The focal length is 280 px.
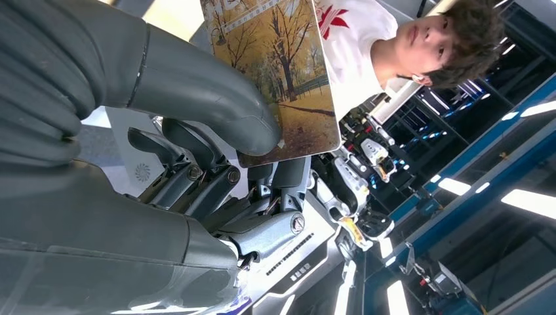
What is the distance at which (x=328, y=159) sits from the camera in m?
2.099

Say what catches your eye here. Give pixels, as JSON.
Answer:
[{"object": "card", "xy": [275, 73]}]

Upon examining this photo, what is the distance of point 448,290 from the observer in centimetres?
177.0
